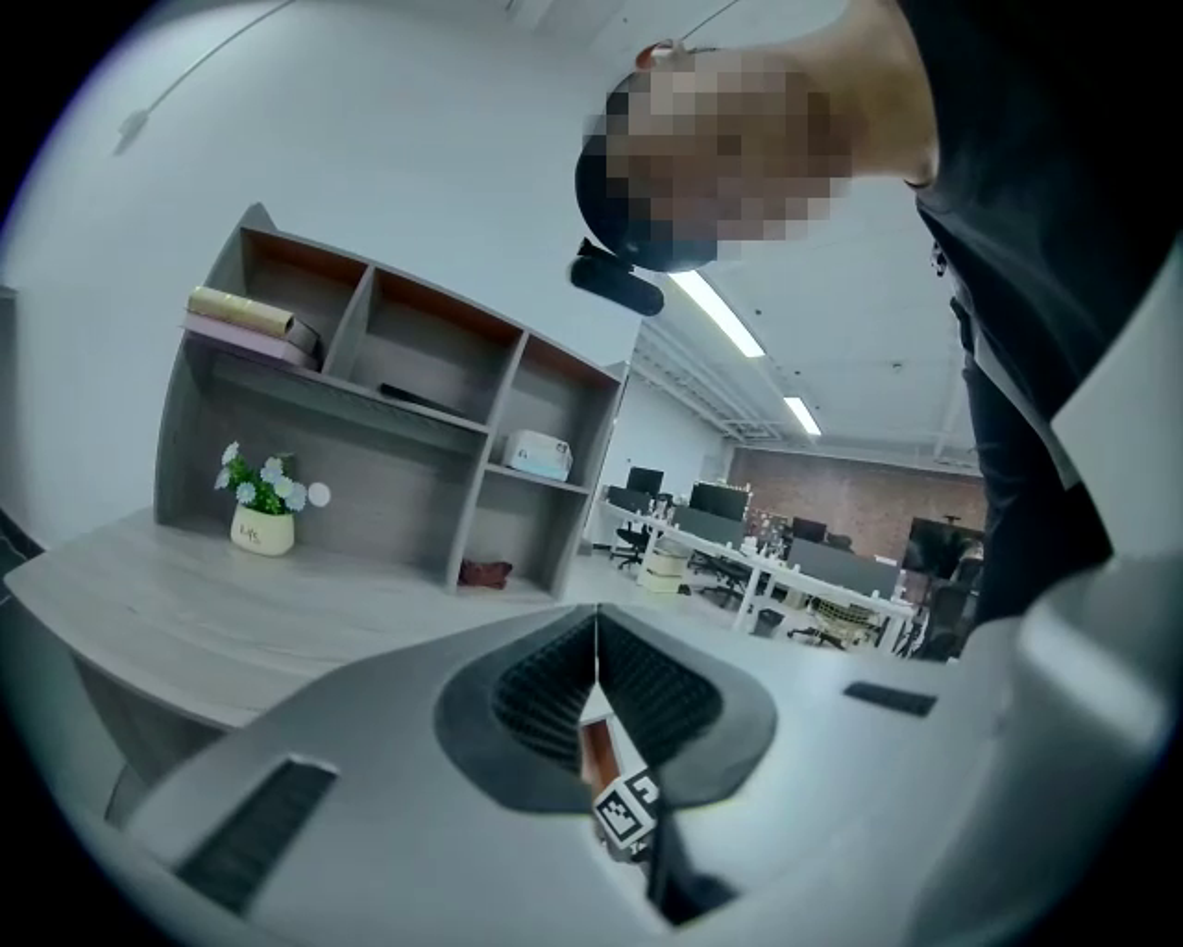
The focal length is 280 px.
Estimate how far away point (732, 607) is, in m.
2.781
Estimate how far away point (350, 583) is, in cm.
37.1
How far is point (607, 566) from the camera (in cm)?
324.1
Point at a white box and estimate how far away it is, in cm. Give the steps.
Position in the image: (538, 454)
Edges: (505, 445), (571, 463)
Size in the image = sqrt((571 - 505)^2 + (463 - 445)^2) = 68 px
True size ≈ 14.6 cm
Depth = focal length * true size / size in the image = 280 * 14.6 / 68 = 60.1 cm
